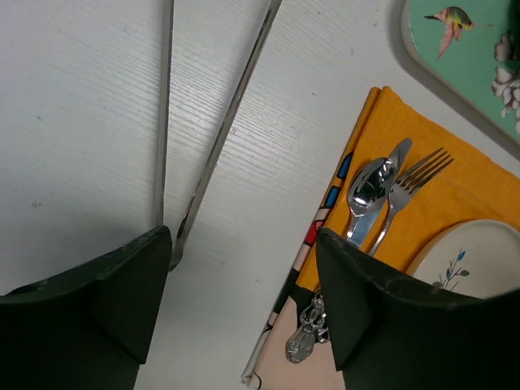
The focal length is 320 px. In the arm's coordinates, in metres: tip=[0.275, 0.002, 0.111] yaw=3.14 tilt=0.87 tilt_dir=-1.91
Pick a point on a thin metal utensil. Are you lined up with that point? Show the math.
Thin metal utensil: pixel (193, 206)
Where the gripper would land if it went straight down: (200, 210)
Offset right in the image ≈ -0.005 m
Offset up in the image ≈ 0.003 m
Image right, in the arm's axes = (cos(yaw), sin(yaw)) = (cos(3.14), sin(3.14)) = (-1.000, 0.002)
Image up, in the arm's axes = (-sin(yaw), cos(yaw)) = (-0.002, -1.000)
Move = offset right · image right + offset up · image up = -0.005 · (-1.000, 0.002) + 0.003 · (-0.002, -1.000) = (0.005, -0.003) m
Target = tip + move = (0.275, 0.002) + (0.005, -0.003) = (0.280, -0.001) m
Length of the move = √(0.005² + (-0.003)²) = 0.006 m
Lined up (within 0.02 m)? 0.006 < 0.02, so yes
